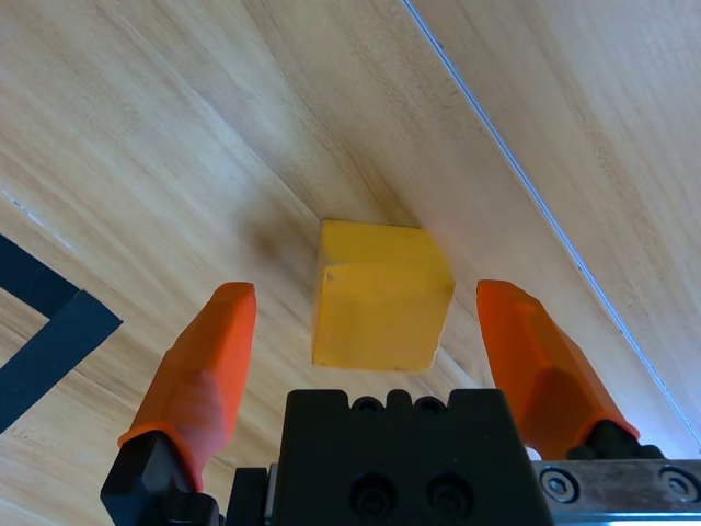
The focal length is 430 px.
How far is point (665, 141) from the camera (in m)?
0.153
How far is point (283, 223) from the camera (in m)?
0.157
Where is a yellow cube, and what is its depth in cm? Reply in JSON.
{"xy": [377, 296], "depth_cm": 12.8}
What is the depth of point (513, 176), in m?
0.155
